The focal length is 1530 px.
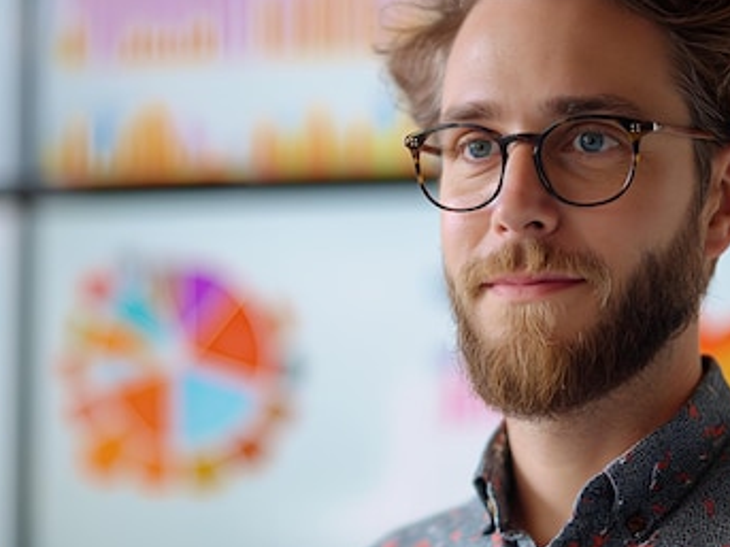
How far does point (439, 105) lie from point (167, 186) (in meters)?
0.82

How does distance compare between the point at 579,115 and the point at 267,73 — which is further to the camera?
the point at 267,73

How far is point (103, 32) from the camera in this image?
88.7 inches

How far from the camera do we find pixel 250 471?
7.16 feet

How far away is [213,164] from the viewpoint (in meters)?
2.22

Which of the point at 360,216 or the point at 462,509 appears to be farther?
the point at 360,216

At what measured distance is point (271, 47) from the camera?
2.23m

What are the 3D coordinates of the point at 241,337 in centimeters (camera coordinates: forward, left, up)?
(219, 18, -9)

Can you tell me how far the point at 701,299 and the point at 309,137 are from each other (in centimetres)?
96

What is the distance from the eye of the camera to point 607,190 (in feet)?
4.19

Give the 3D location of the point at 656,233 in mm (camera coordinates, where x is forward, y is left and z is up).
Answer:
(1287, -244, 34)

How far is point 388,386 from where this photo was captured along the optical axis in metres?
2.16

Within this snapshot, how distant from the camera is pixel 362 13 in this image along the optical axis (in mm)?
2207

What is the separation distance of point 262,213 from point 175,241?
0.45ft

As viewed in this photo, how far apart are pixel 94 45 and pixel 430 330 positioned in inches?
25.8

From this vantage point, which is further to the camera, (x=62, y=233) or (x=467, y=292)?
(x=62, y=233)

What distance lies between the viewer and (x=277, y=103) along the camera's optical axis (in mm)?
2219

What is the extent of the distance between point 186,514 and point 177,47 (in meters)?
0.68

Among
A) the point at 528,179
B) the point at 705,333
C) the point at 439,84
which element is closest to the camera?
the point at 528,179

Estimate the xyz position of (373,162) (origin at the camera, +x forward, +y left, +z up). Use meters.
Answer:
(2.19, -0.01, 0.16)

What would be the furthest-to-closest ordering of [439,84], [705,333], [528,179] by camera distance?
[705,333]
[439,84]
[528,179]

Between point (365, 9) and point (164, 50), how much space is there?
0.30 metres

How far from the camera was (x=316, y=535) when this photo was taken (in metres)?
2.17
